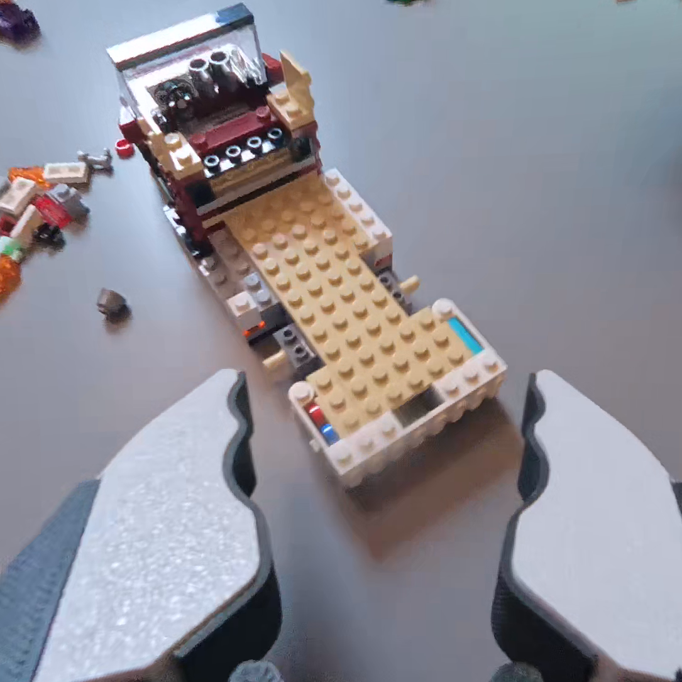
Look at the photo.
Say how far the brick truck model at column 328, row 273 is from point column 489, row 468. Give it in mm. Reply in plain English.
Answer: About 87 mm.
how far apart point column 167, row 616 and point column 612, row 642
Give it in mm. Reply in plain English.
Answer: roughly 57 mm
Give the depth of the brick truck model at column 328, row 273 relative to the camera. Give it in mm. Reply in plain English.
Answer: Somewhere near 182 mm.
Estimate how far point column 589, row 253 lies from point column 112, row 577 in the physical scene. Give it in mm. Reply in plain English.
Answer: They're about 204 mm apart.
Point column 112, row 577 is less than 100 mm from camera, true? Reply YES or NO.
Answer: YES
Estimate depth: point column 489, row 468. Give it in mm. Reply in plain English.
Answer: It's about 163 mm away.
What's nearer the camera in this picture, point column 484, row 577 or point column 612, row 642? Reply in plain English.
Answer: Point column 612, row 642 is in front.
